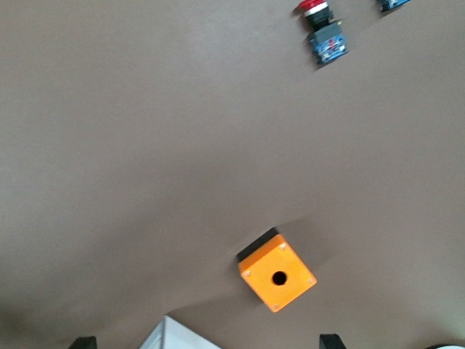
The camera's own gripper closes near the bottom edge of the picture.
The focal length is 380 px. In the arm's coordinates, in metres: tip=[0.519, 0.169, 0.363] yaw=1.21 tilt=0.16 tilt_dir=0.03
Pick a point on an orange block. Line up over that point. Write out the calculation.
Orange block: at (273, 269)
Spot straight below the gripper: (205, 178)
Offset right in the image ≈ 0.085 m
Offset up in the image ≈ -0.111 m
Image right, in the arm's axes = (cos(yaw), sin(yaw)) = (cos(1.21), sin(1.21)) = (0.353, 0.936)
Image up, in the arm's axes = (-sin(yaw), cos(yaw)) = (-0.936, 0.353)
Move = offset right · image right + offset up · image up = 0.085 · (0.353, 0.936) + (-0.111) · (-0.936, 0.353) = (0.134, 0.040) m
Target = tip + move = (0.519, 0.169) + (0.134, 0.040) = (0.653, 0.209) m
Length of the move = √(0.134² + 0.040²) = 0.140 m
Lined up to begin with (within 0.02 m)? 0.140 ≥ 0.02, so no
